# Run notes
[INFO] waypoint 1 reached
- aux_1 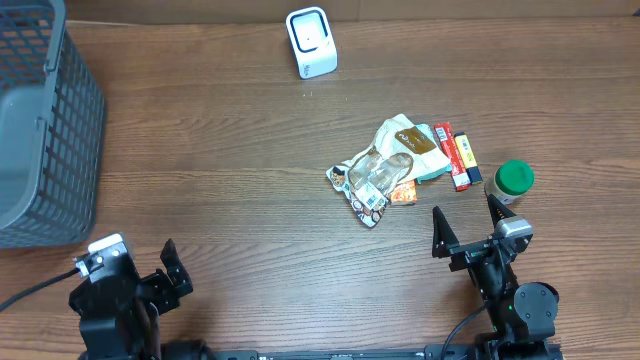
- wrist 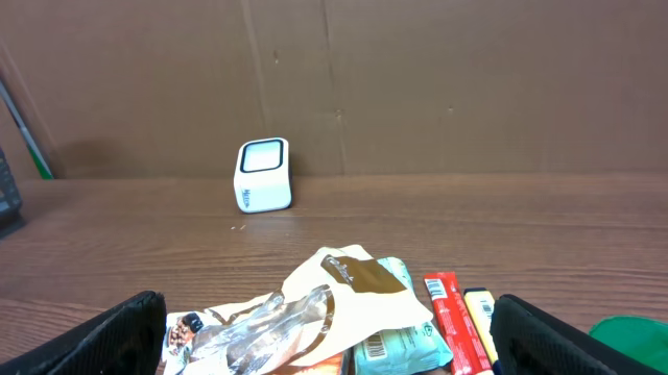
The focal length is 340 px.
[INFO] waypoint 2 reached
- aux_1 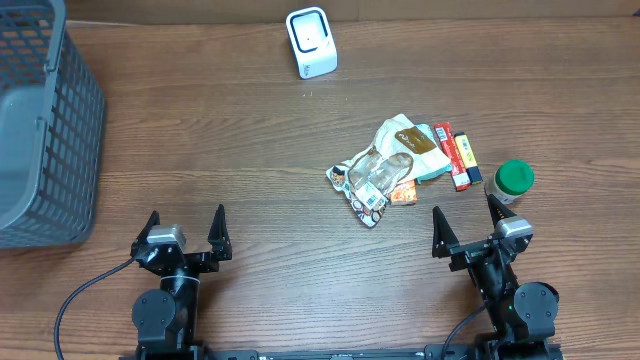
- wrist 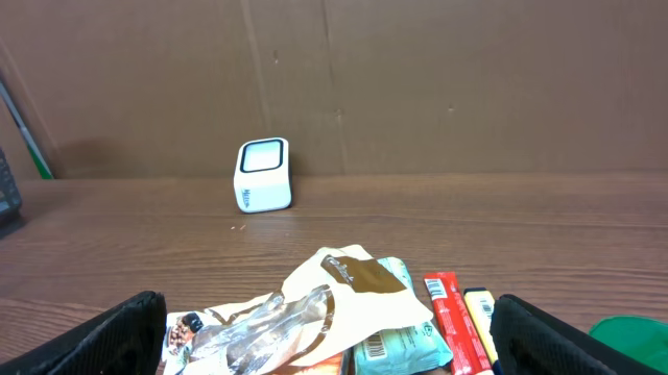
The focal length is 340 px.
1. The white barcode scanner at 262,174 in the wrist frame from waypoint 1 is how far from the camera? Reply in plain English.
From where the picture was taken, the white barcode scanner at 262,174 in the wrist frame from waypoint 1 is about 54.8 cm away.
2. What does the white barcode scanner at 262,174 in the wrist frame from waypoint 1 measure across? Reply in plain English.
The physical width of the white barcode scanner at 262,174 in the wrist frame from waypoint 1 comes out to 8.9 cm.
